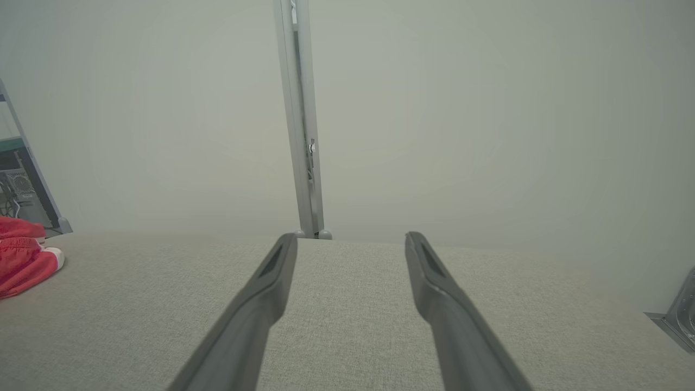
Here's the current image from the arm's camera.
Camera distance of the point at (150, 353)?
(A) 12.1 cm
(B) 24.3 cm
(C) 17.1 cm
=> B
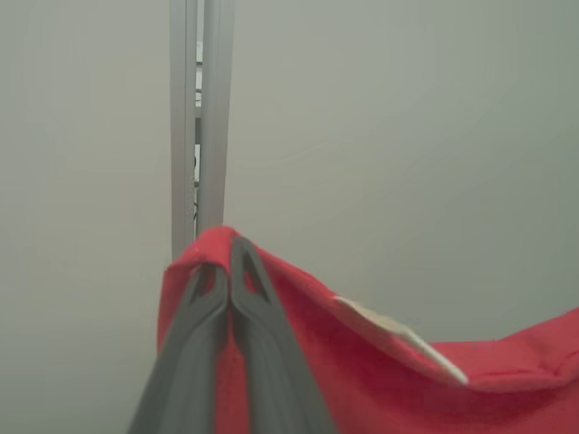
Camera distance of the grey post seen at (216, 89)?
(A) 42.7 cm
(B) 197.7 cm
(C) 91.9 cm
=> A
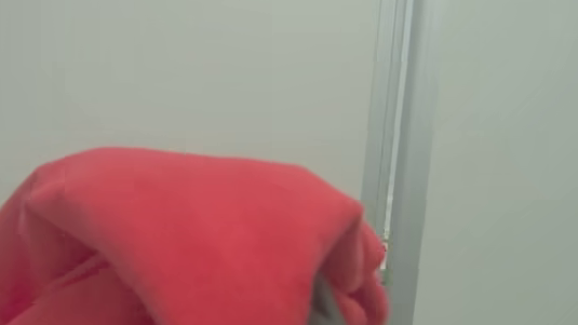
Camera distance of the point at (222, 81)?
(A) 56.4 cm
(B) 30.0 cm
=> A
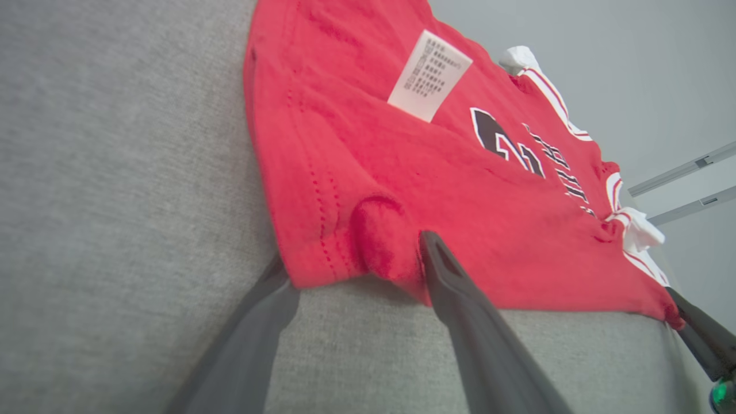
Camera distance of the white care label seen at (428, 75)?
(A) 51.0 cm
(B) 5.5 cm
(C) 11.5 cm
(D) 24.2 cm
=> C
